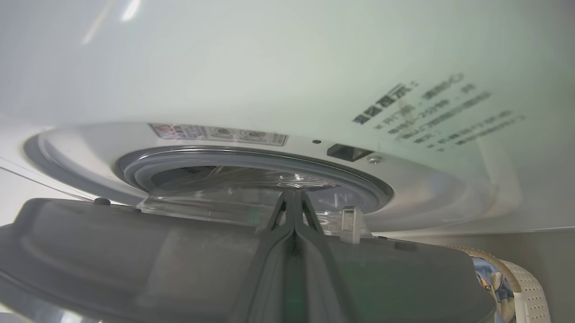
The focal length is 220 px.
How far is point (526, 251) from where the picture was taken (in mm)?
352

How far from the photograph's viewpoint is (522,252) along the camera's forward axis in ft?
1.166

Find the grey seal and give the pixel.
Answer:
(135,168)

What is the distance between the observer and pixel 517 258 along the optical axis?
1.183ft

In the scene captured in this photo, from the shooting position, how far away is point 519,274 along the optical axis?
33.0 cm
